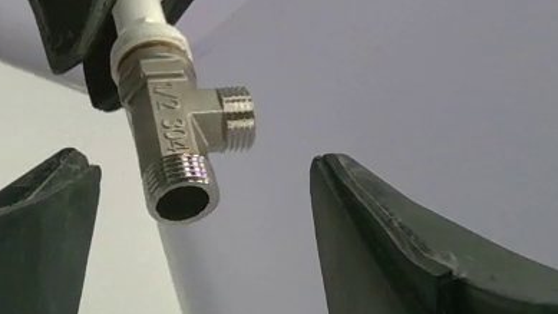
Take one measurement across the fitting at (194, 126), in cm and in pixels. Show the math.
Physical span ~ 3.7 cm
Opposite edges: (134, 142), (253, 112)
Span in pixels = sqrt((253 - 134)**2 + (142 - 112)**2) = 123 px
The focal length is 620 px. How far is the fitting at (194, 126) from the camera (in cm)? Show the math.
Depth = focal length * physical span / span in pixels = 620 * 3.7 / 123 = 18.7 cm
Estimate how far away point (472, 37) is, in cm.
76.5
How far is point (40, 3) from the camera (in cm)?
23.7
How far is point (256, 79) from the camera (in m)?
0.965
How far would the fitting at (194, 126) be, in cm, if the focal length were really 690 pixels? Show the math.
Depth = focal length * physical span / span in pixels = 690 * 3.7 / 123 = 20.8 cm
